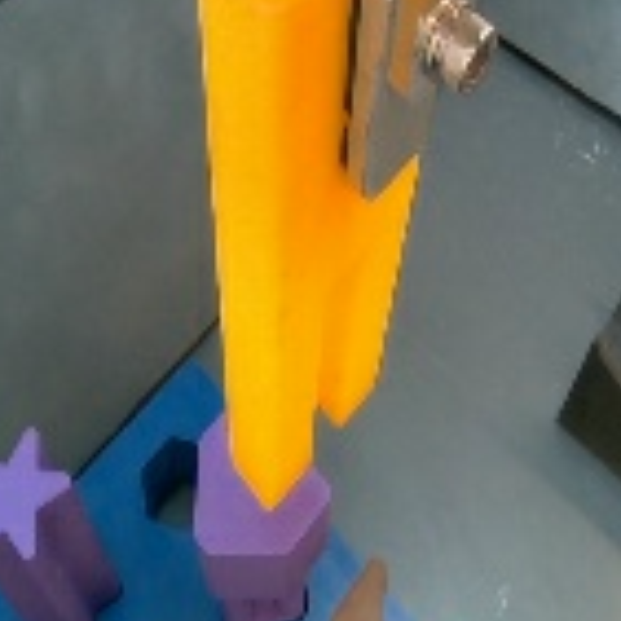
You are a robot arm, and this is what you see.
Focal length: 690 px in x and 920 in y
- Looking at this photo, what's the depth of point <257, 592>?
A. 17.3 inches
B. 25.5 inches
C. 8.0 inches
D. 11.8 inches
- D
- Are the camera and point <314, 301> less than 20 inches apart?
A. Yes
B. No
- A
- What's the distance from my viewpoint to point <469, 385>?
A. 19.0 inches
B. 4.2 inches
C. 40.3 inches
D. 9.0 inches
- A
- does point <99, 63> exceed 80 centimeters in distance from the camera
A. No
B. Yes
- A
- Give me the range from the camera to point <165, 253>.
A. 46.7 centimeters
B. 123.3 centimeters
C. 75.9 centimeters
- A
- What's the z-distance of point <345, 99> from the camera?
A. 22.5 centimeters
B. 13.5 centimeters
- B
